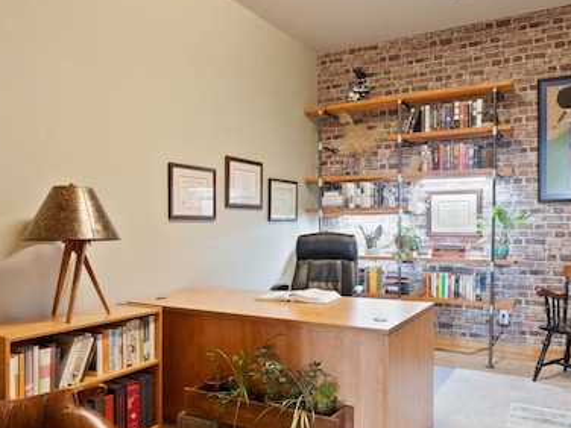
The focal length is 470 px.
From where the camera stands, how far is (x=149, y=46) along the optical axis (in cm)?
339

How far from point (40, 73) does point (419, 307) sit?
2467 millimetres

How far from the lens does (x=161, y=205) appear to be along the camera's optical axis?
344 cm

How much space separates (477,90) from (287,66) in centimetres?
190

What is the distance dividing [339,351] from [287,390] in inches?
12.9

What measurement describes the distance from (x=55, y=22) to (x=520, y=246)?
3.91 meters

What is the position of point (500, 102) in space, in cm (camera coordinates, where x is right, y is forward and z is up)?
(203, 421, 105)

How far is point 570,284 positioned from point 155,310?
3.46 m

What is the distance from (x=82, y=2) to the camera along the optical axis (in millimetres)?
2999

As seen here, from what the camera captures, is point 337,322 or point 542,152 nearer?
point 337,322

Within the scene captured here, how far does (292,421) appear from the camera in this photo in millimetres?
2199

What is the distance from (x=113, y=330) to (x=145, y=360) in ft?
0.94

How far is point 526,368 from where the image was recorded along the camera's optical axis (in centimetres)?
372

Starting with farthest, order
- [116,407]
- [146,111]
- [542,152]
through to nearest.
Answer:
1. [542,152]
2. [146,111]
3. [116,407]

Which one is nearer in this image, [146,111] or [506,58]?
[146,111]

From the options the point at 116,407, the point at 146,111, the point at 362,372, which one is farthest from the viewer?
the point at 146,111

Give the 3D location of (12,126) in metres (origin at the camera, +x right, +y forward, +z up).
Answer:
(-1.41, 2.65, 0.45)

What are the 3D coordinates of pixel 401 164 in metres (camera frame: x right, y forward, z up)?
(1.20, 4.69, 0.50)

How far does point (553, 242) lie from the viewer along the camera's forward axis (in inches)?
154

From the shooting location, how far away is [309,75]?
204 inches

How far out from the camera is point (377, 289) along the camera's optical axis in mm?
4599

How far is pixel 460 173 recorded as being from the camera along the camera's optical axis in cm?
415

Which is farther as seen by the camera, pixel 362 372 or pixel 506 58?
pixel 506 58
